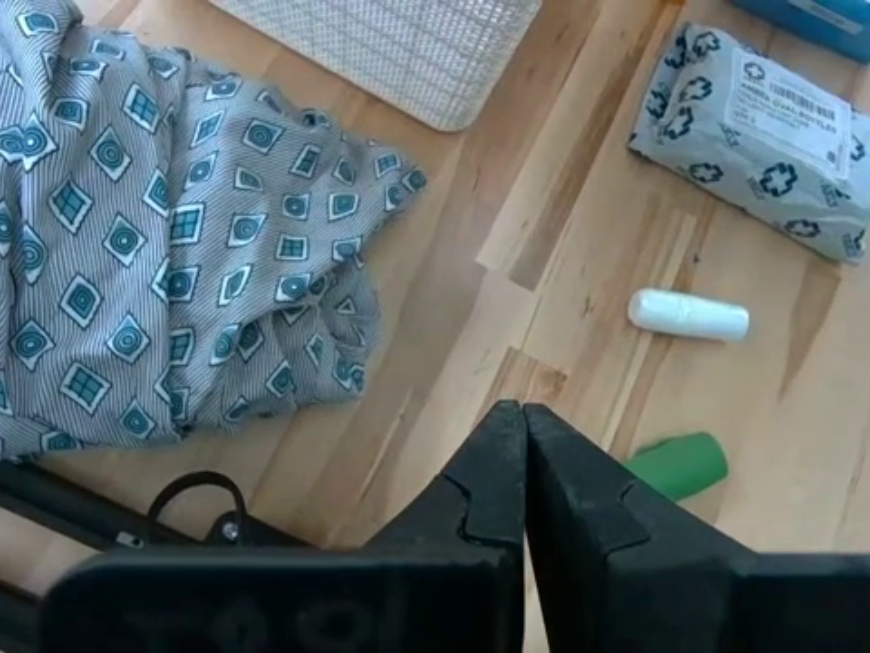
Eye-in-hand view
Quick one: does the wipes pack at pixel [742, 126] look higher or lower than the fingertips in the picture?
higher
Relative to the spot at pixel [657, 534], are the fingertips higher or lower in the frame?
higher
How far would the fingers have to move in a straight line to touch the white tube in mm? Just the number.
298
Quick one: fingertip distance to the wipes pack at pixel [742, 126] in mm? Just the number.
368
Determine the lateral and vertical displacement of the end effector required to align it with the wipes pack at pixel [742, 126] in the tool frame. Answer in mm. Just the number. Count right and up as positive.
[170, 51]
